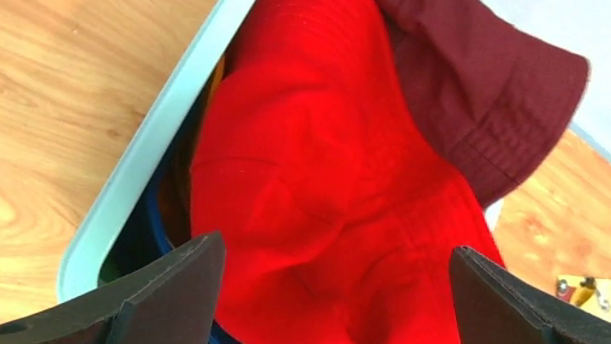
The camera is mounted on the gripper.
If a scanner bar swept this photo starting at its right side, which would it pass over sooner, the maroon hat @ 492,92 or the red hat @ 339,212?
the maroon hat
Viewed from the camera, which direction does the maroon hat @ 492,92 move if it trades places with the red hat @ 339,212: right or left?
left
